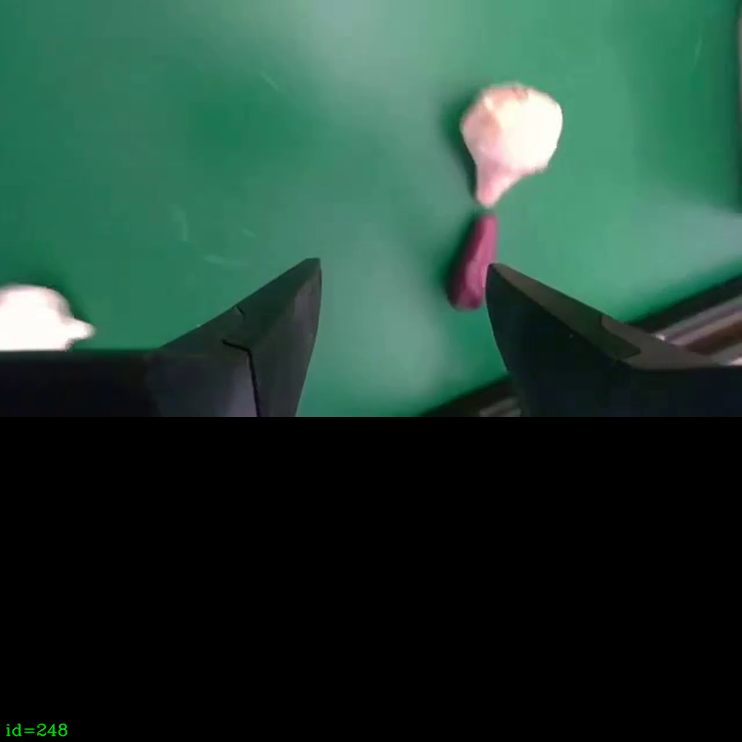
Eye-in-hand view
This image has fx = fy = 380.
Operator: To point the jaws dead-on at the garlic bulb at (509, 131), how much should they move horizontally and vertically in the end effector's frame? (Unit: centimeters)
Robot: 4.9 centimetres right; 3.0 centimetres up
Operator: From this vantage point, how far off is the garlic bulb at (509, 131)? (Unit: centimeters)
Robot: 16.3 centimetres
